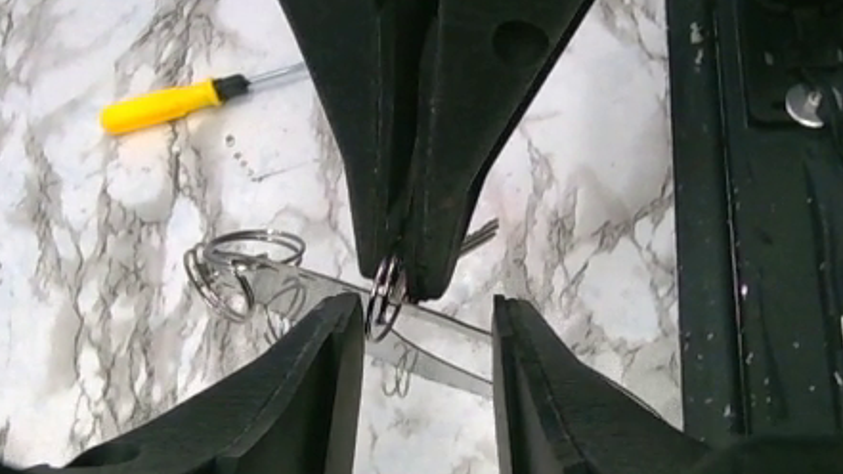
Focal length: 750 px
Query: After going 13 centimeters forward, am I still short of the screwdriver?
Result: yes
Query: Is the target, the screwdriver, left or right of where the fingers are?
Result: For the screwdriver, it's left.
